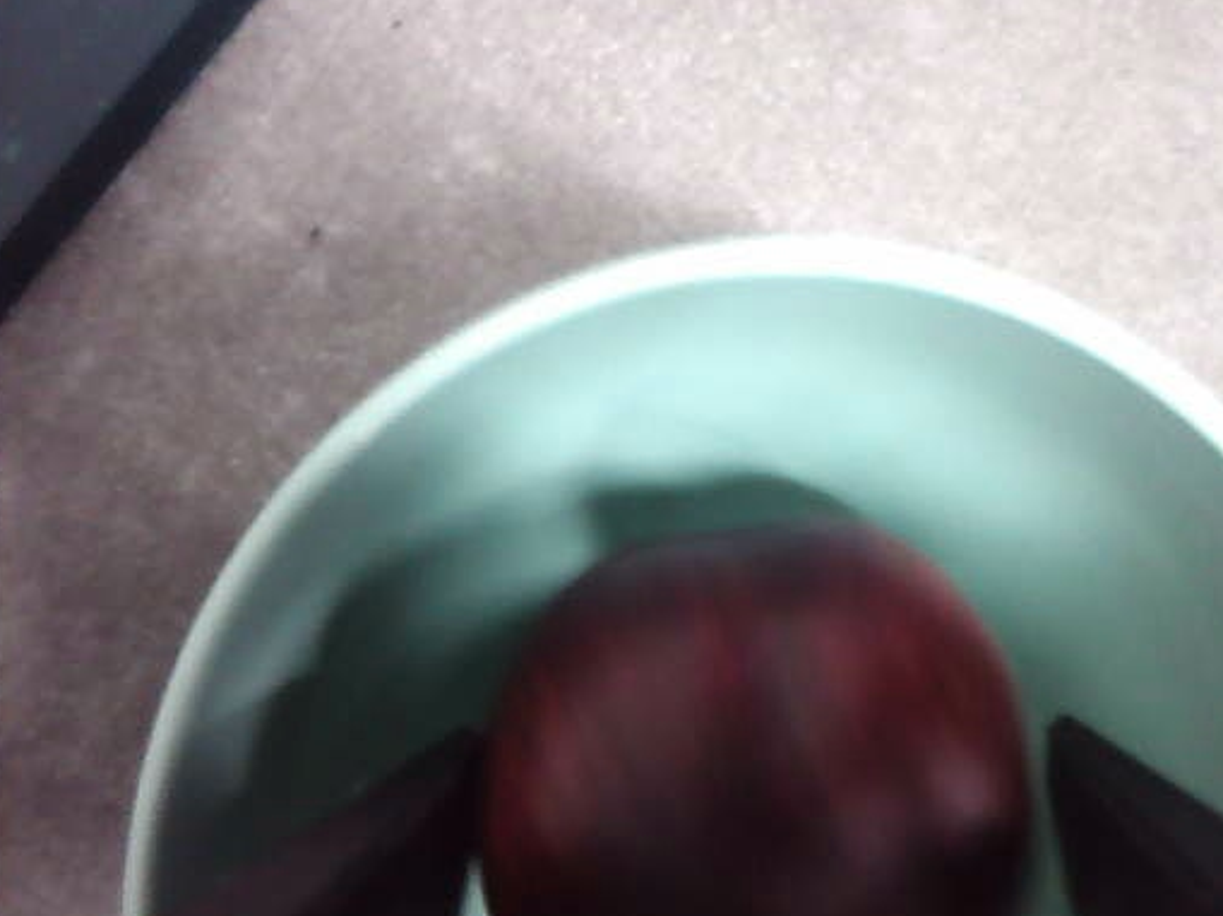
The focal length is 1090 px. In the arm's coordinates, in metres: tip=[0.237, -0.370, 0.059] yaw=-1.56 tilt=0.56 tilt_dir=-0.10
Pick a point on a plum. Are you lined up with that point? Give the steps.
Plum: pixel (758, 784)
Where the gripper would land: (779, 754)
Gap right in the image ≈ -0.004 m
Gap up in the image ≈ -0.001 m
Image right, in the arm's axes = (cos(yaw), sin(yaw)) = (cos(-1.56), sin(-1.56)) = (0.011, -1.000)
Image up, in the arm's axes = (-sin(yaw), cos(yaw)) = (1.000, 0.011)
Move = gap right · image right + gap up · image up = -0.004 · (0.011, -1.000) + (-0.001) · (1.000, 0.011) = (-0.001, 0.004) m
New position = tip + move = (0.237, -0.370) + (-0.001, 0.004) = (0.236, -0.366) m
Length of the move = √((-0.001)² + 0.004²) = 0.004 m
Lined up (within 0.02 m)? 0.004 < 0.02, so yes
